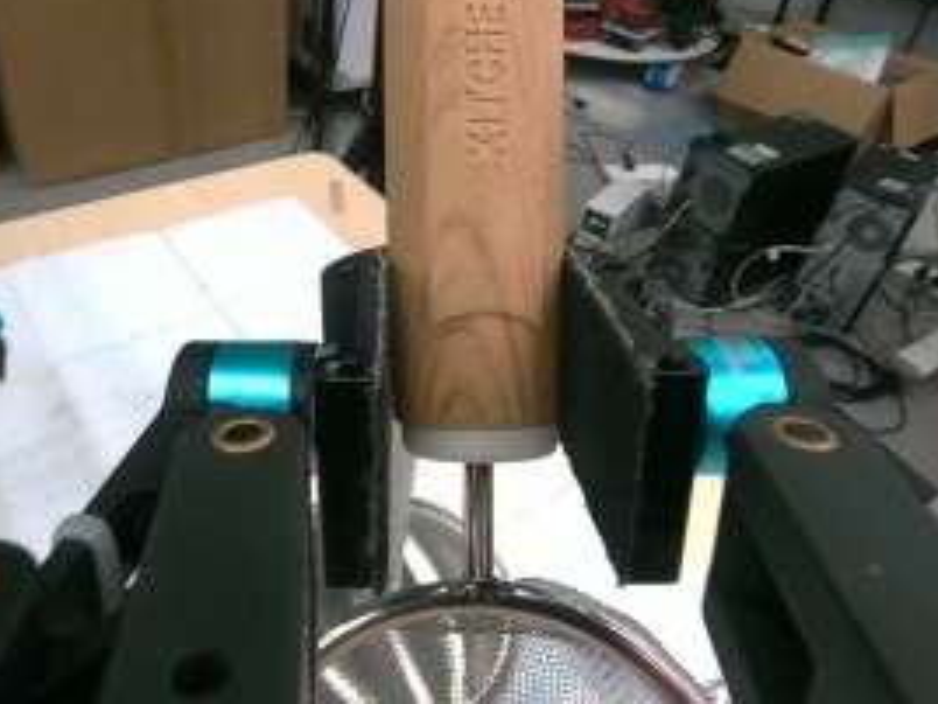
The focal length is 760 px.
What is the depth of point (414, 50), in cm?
9.4
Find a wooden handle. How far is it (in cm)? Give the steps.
Pixel: (474, 117)
Edges: (390, 162), (561, 162)
Apparent size = 561 - 390 = 171 px
True size ≈ 2.1 cm
Distance from the camera = focal length × true size / apparent size = 760 × 2.1 / 171 = 9.3 cm
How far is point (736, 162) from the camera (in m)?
1.576
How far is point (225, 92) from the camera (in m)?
2.108
